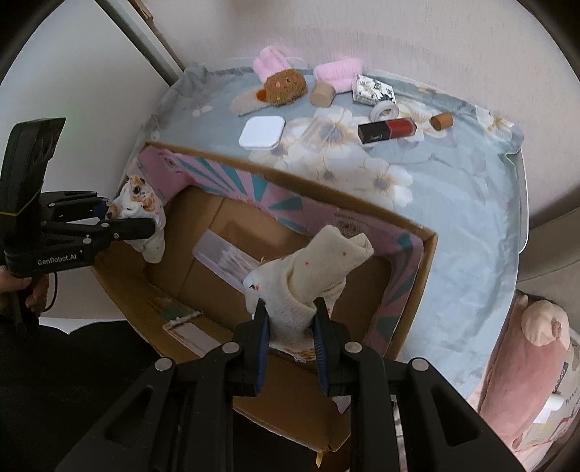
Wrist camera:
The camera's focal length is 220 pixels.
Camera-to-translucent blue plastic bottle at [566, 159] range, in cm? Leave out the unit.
not in this picture

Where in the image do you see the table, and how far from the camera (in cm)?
[453, 203], 21.0 centimetres

